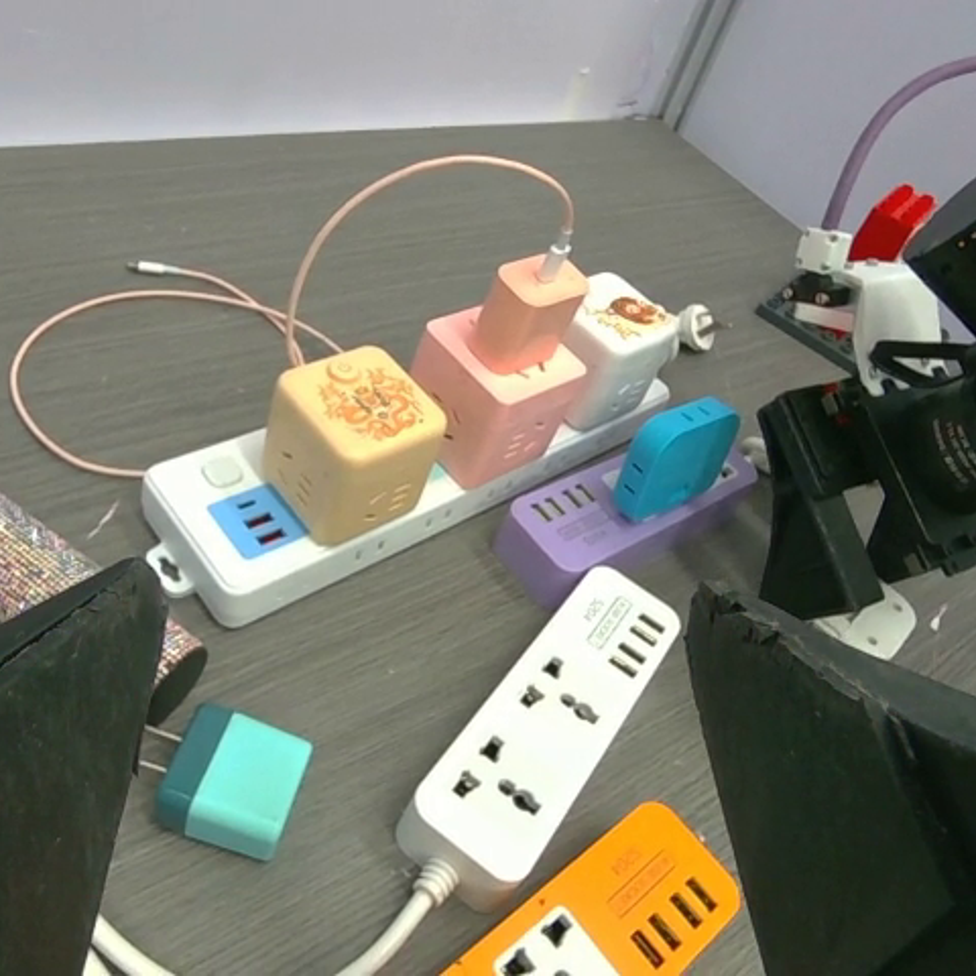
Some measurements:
If I wanted my jaws lined up with the white power strip @ (495, 798), how far would I slide sideways (cm)? 2.2 cm right
Distance from the jaw tips to the teal plug @ (236, 767) along the approach axis (cm)? 4.1 cm
distance camera the white power strip @ (495, 798)
[cm] 31.8 cm
lateral offset of the teal plug @ (236, 767) from the gripper fingers (cm)? 6.9 cm left
